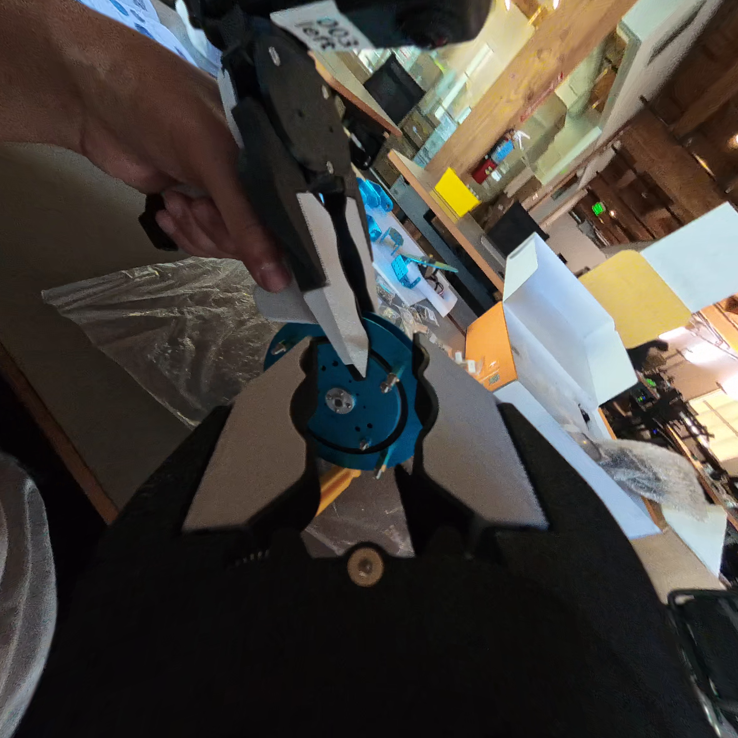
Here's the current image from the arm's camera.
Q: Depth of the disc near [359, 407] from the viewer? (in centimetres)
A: 20.5 cm.
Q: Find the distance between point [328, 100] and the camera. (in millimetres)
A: 162 mm.
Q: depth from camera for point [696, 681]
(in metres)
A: 1.424 m.
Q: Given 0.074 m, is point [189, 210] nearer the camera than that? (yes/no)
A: No.
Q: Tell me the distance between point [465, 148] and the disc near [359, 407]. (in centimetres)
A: 279.6 cm.
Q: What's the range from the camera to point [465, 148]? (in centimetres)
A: 232.1 cm.
